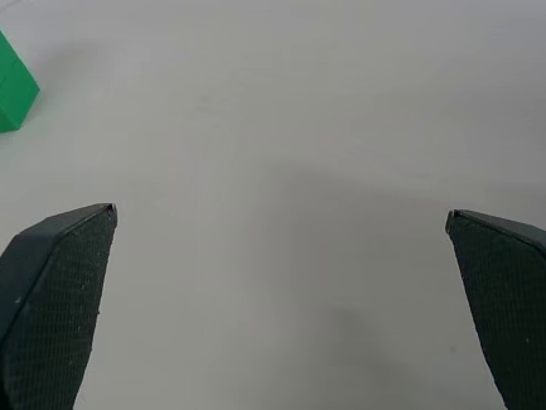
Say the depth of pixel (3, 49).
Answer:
0.226 m
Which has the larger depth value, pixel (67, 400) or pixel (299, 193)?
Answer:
pixel (299, 193)
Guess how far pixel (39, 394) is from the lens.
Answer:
0.065 m
